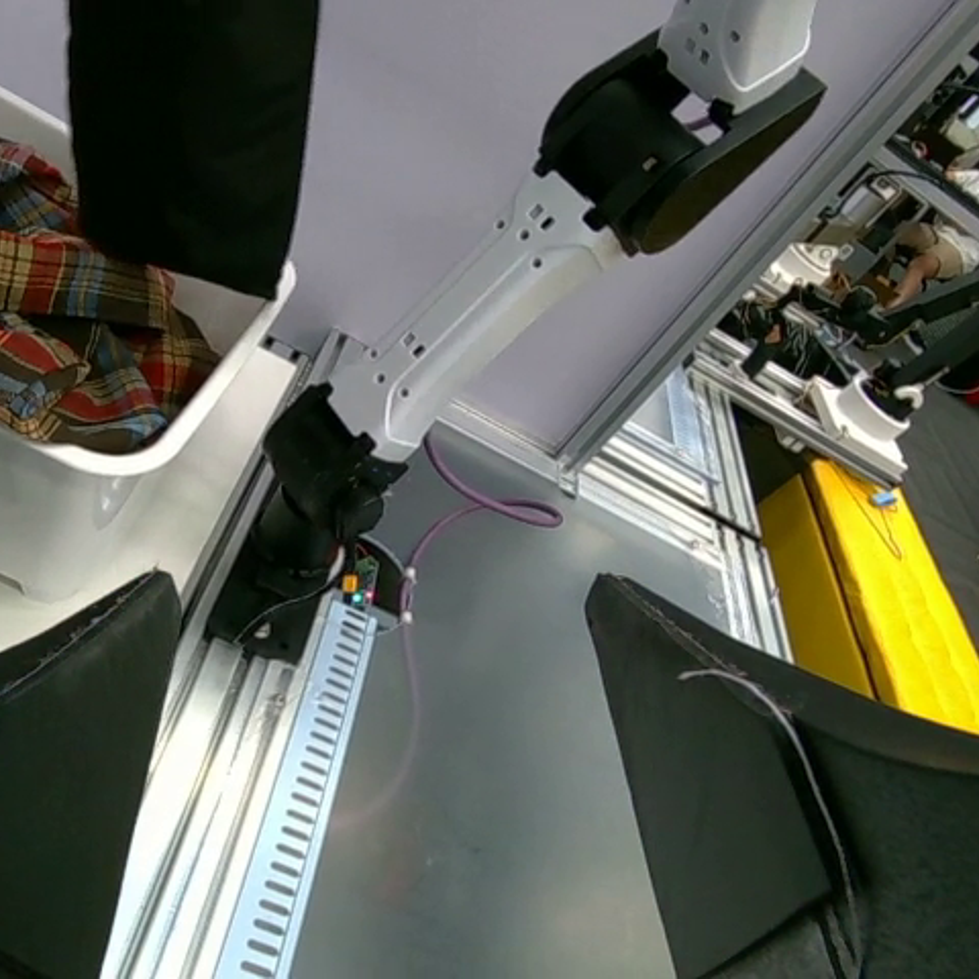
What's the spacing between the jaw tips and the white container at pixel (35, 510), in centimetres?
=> 32.9
